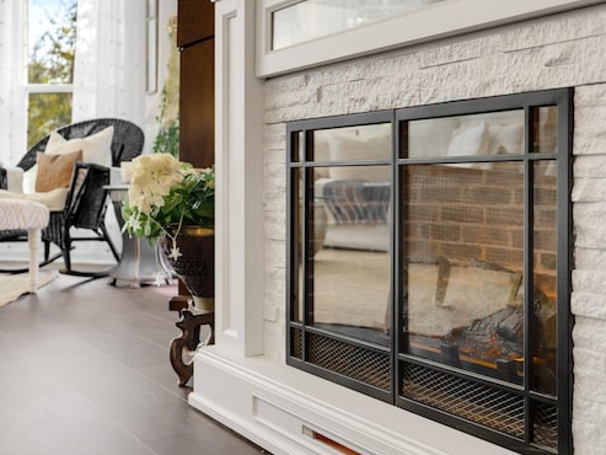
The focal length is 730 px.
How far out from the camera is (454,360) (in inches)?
53.3

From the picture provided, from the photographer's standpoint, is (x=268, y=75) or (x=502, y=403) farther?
(x=268, y=75)

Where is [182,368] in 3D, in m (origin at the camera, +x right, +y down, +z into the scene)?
(-0.35, 0.41, 2.13)

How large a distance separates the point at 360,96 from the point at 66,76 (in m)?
4.86

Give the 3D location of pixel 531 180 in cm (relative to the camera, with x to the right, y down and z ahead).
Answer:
(37, -8, 118)

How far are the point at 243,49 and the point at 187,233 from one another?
1.88 ft

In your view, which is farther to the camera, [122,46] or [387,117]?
[122,46]

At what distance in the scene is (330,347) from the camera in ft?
5.42

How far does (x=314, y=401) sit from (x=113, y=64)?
464cm

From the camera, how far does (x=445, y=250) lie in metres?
1.37

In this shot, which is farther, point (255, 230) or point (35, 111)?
point (35, 111)

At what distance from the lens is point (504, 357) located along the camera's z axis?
4.13ft

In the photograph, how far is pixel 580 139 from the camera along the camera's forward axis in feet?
3.61

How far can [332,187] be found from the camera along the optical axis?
5.37 ft

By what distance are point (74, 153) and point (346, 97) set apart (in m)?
3.81

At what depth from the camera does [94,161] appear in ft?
16.6

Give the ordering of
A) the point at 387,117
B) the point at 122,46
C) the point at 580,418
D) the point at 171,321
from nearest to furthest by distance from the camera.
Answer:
the point at 580,418, the point at 387,117, the point at 171,321, the point at 122,46

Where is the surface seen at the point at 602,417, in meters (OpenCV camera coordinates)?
(0.44, 0.28, 1.08)

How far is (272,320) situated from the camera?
1.83m

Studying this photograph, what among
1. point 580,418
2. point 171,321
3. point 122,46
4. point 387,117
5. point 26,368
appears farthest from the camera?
point 122,46

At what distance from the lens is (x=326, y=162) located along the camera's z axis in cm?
164

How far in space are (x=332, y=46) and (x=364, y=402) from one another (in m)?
0.75

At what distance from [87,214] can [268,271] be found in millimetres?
3146
